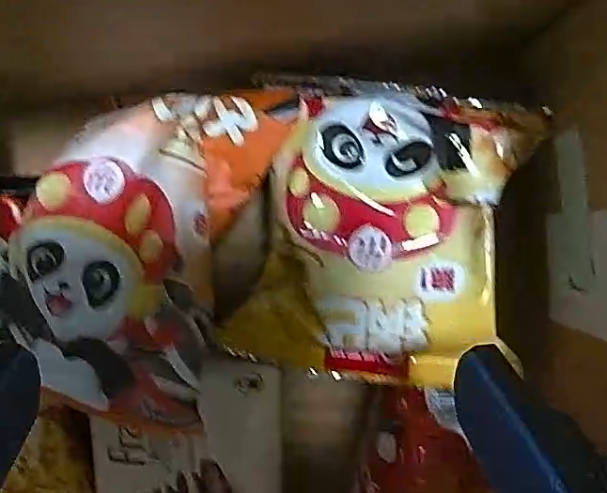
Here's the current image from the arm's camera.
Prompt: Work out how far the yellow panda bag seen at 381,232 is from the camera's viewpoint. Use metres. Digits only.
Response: 0.150

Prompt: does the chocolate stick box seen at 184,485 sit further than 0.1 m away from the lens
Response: yes

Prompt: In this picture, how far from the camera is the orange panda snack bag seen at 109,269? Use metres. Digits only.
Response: 0.143

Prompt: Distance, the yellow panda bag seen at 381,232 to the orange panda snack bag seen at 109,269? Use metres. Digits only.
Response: 0.071

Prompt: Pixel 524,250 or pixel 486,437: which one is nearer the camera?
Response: pixel 486,437

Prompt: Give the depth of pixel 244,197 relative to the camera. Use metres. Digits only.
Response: 0.162

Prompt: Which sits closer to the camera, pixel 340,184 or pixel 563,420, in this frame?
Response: pixel 563,420

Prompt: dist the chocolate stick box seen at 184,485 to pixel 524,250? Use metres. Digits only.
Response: 0.125

